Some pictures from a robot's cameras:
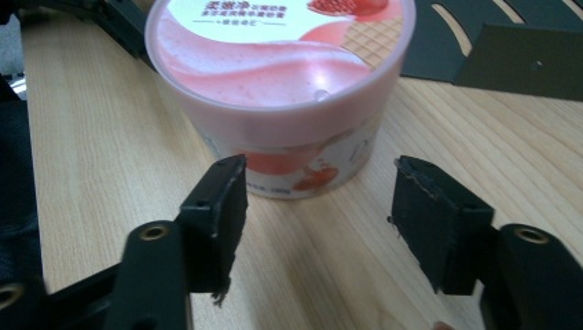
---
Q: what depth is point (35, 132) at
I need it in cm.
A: It's 17.9 cm away.
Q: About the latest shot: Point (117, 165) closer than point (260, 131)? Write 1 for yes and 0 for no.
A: 0
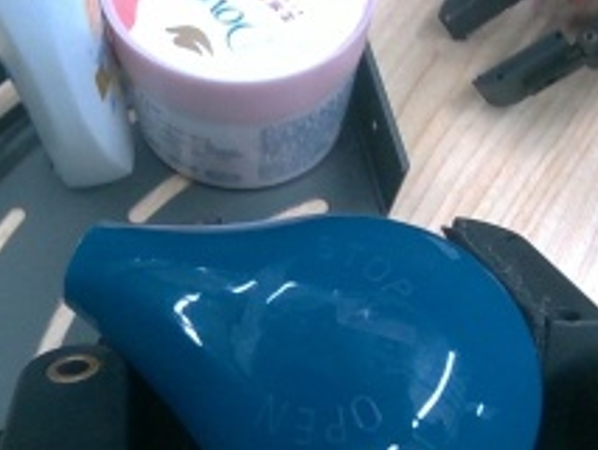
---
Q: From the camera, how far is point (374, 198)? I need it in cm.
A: 25.6 cm.
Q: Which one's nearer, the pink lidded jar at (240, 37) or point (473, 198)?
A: the pink lidded jar at (240, 37)
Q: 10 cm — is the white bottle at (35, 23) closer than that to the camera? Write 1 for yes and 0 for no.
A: 0
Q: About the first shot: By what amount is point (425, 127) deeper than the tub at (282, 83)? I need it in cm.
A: Roughly 6.9 cm farther from the camera.
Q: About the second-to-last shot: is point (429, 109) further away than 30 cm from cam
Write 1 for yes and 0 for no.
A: 0
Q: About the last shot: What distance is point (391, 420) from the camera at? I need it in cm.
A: Somewhere near 6.8 cm.
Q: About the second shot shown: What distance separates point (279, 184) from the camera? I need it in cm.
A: Maybe 25.7 cm.
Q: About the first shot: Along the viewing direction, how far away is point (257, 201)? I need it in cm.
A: About 14.8 cm from the camera.
